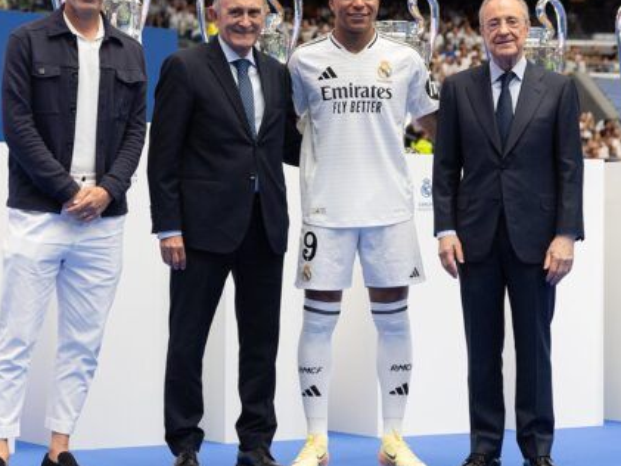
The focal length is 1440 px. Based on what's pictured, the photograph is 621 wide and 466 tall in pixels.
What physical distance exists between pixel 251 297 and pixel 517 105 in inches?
42.5

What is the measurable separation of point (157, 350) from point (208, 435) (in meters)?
0.41

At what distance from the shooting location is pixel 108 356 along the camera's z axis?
5.37m

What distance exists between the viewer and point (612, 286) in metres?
6.59

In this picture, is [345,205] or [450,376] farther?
[450,376]

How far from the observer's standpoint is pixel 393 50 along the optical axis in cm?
481

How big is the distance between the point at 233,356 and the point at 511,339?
4.28ft

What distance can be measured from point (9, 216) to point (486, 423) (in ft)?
5.59

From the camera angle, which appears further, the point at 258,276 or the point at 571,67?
the point at 571,67

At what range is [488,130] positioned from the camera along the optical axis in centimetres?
475

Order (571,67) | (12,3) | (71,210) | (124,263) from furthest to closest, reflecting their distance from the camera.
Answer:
(571,67), (12,3), (124,263), (71,210)

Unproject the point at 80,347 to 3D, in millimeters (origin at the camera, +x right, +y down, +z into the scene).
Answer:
(-720, 358, 4476)

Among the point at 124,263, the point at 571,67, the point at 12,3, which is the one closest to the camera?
the point at 124,263

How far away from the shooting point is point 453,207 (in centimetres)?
483

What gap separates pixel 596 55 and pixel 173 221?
23942 millimetres

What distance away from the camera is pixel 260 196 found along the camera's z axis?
4582 mm

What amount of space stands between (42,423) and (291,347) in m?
1.06

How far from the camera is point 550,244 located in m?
4.72

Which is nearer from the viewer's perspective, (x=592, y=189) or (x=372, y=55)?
(x=372, y=55)

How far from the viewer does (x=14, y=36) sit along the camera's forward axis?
432 centimetres

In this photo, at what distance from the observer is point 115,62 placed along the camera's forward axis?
14.6 feet

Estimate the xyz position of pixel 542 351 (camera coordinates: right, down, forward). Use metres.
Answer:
(0.76, 0.39, 4.79)

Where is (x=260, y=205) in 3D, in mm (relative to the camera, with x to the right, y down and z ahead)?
(-160, -87, 4587)
